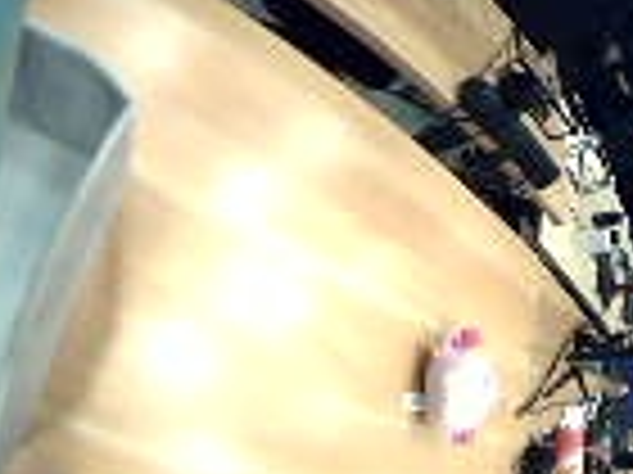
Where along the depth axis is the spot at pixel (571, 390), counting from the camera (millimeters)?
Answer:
I'd estimate 905 millimeters.
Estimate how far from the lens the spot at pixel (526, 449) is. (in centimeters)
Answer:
The depth is 74.2 centimeters.
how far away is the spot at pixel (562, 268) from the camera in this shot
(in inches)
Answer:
Depth: 35.7 inches.
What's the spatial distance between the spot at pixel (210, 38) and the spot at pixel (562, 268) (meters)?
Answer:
roughly 1.095 meters
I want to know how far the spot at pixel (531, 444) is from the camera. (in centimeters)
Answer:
Its depth is about 74.4 centimeters.
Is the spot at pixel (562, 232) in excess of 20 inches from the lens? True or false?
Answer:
true
